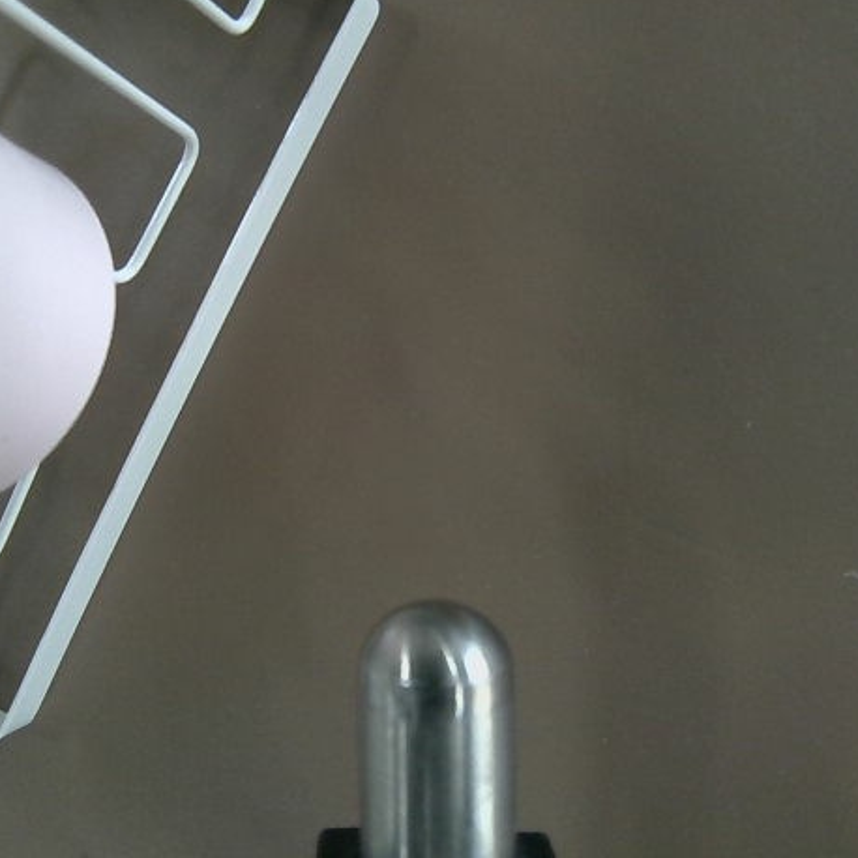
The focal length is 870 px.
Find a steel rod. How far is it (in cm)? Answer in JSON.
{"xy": [433, 707], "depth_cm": 11.5}
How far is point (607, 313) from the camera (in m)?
0.22
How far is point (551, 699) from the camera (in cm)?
21.5
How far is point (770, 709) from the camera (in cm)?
20.5
